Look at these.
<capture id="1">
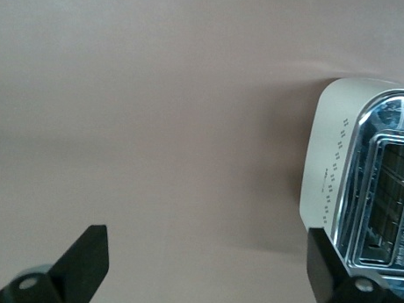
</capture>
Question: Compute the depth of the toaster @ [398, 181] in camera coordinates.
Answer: 37.1 cm

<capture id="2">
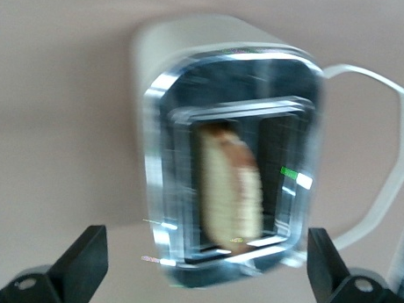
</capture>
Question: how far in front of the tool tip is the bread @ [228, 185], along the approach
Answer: 10.3 cm

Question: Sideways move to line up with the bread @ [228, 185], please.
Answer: 0.8 cm right

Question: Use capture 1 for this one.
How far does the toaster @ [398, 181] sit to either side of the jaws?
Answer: 19.4 cm right

